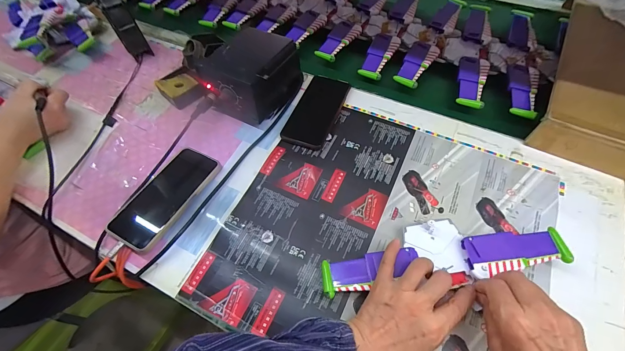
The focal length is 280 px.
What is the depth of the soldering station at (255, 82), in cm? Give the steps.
Opposite edges: (213, 106), (297, 49)
Real size across the view ≈ 17.4 cm
Apparent size = sqrt((297 - 213)^2 + (106 - 49)^2) = 102 px
Depth = focal length * real size / apparent size = 280 * 17.4 / 102 = 47.8 cm
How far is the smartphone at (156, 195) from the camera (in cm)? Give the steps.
Opposite edges: (202, 153), (123, 243)
Real size across the view ≈ 17.9 cm
Apparent size = sqrt((202 - 123)^2 + (243 - 153)^2) = 120 px
Depth = focal length * real size / apparent size = 280 * 17.9 / 120 = 41.8 cm
